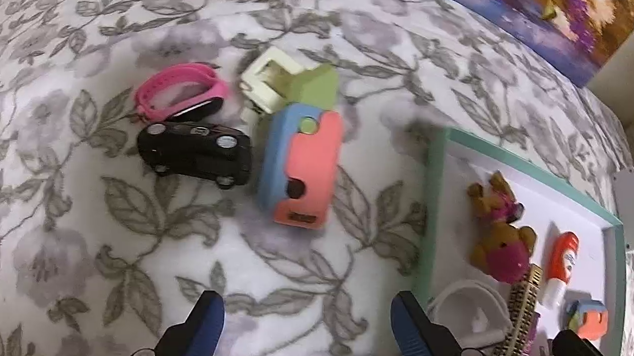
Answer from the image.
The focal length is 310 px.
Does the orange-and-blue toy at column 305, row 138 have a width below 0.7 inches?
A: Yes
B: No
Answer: B
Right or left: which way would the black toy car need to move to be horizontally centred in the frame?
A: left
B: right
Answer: B
